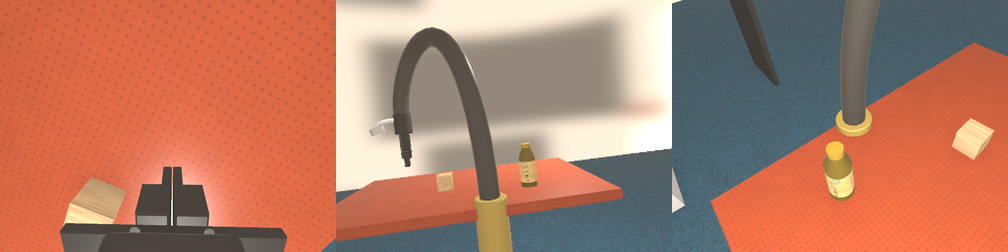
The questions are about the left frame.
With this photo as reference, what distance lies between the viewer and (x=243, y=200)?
0.250 m

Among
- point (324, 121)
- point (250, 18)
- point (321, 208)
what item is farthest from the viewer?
point (321, 208)

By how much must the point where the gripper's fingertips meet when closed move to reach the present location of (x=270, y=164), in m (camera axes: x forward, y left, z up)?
(0.086, -0.124, -0.010)

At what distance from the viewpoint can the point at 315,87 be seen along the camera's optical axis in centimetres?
20.2

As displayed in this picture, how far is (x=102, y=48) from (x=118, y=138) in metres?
0.105

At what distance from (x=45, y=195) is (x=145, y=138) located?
0.175m

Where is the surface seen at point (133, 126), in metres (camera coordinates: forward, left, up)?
(0.230, 0.042, -0.001)

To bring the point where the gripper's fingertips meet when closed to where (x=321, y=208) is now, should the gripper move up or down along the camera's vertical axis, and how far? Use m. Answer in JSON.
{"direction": "down", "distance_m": 0.070}

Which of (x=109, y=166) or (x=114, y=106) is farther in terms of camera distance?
(x=109, y=166)

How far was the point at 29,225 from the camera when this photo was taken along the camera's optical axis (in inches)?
11.39

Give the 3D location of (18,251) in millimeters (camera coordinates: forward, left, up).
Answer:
(308, 247, -208)

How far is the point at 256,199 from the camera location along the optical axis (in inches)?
9.76

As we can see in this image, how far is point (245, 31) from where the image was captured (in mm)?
191

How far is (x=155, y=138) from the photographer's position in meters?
0.232

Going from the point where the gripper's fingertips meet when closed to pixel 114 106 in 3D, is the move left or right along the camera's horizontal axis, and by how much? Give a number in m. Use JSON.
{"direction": "left", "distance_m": 0.067}

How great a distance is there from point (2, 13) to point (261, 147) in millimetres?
329

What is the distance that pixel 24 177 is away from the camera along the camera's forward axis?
263mm

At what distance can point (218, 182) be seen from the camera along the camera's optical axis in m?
0.244

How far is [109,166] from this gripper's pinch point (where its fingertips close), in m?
0.132

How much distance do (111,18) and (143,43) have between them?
4.1 cm

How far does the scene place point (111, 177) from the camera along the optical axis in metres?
0.253

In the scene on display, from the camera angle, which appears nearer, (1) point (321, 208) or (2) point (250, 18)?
(2) point (250, 18)

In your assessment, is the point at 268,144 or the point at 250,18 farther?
the point at 268,144

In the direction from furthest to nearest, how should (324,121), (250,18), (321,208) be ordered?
(321,208) → (324,121) → (250,18)

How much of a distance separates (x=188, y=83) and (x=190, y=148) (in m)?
0.079

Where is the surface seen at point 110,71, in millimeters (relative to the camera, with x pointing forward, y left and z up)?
(212, 66, 62)

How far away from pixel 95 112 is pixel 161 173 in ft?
0.373
